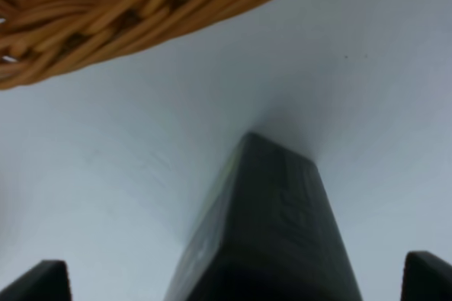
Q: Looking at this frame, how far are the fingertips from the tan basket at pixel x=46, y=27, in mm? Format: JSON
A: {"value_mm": 79}
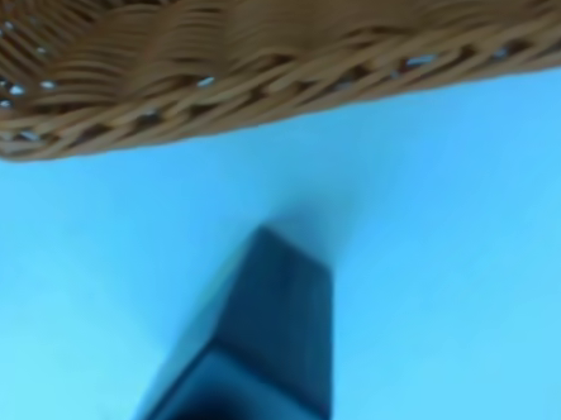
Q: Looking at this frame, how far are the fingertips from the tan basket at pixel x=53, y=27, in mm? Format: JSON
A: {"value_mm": 147}
